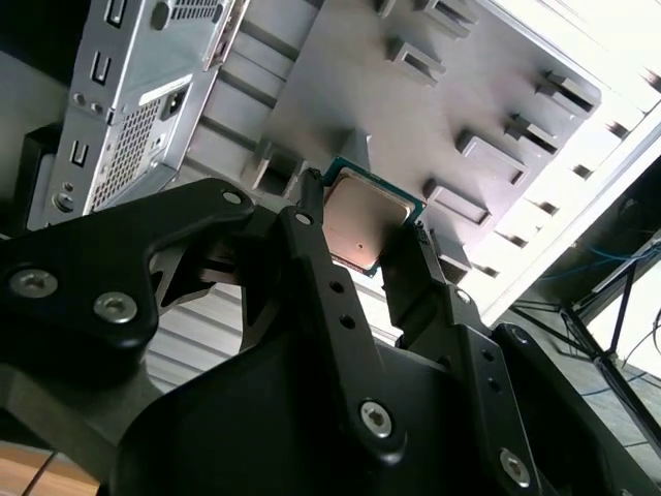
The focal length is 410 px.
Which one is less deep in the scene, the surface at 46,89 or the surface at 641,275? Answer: surface at 46,89
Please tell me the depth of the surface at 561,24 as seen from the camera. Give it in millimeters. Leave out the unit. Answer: 286
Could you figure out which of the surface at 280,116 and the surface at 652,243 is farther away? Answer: surface at 652,243
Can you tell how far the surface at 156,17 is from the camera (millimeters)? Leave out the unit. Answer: 153
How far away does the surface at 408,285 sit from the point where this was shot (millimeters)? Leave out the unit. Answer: 138
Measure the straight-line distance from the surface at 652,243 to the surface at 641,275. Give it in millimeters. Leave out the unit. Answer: 209
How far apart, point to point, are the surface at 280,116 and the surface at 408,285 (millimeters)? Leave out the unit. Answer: 227
